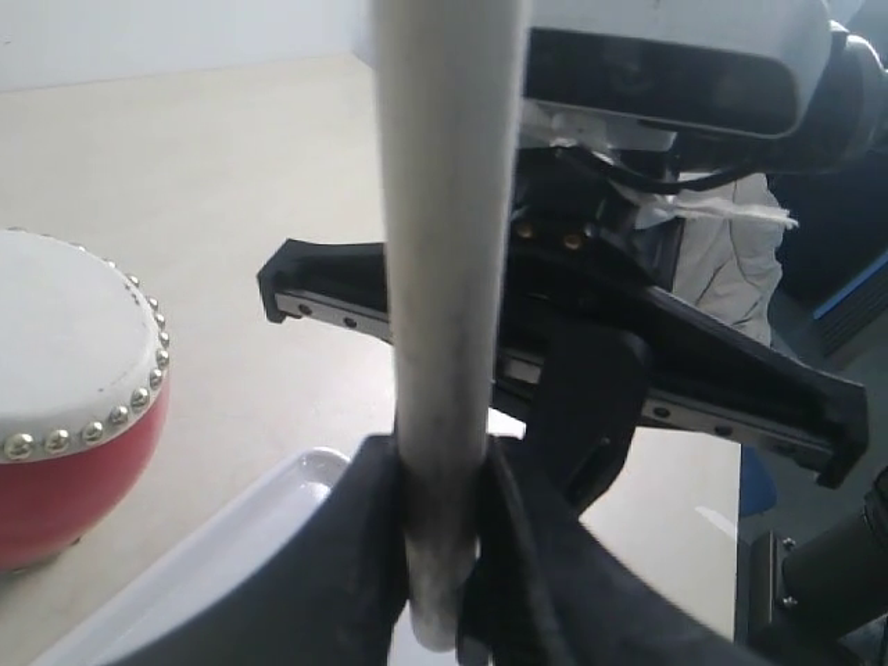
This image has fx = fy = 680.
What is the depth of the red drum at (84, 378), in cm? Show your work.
True size ≈ 13.0 cm
Edge pixels: (84, 250), (84, 532)
Size in pixels = 532 − 250 = 282 px
Distance from the camera = focal length × true size / size in pixels = 680 × 13.0 / 282 = 31.3 cm
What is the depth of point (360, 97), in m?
0.94
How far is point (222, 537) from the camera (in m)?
0.37
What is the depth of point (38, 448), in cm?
26.0
